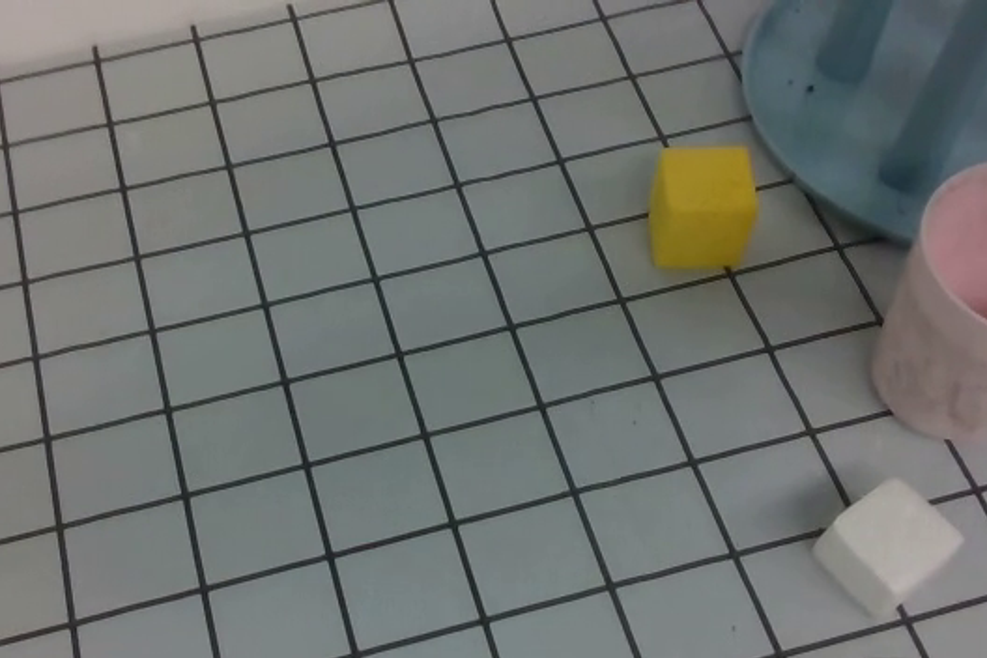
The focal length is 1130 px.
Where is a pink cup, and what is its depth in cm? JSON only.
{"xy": [941, 365], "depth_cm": 44.9}
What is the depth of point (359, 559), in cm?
45.6
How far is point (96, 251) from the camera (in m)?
0.541
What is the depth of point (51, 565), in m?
0.457
